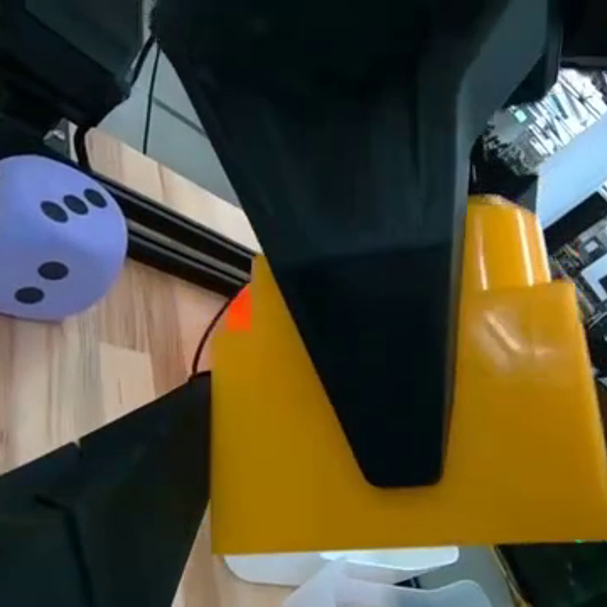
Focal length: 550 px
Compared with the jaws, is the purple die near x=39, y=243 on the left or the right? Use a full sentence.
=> Aligning the TCP with the purple die near x=39, y=243 requires a shift to the left.
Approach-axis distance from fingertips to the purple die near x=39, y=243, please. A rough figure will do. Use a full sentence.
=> For the fingertips to be even with the purple die near x=39, y=243, the arm must advance 22 cm.
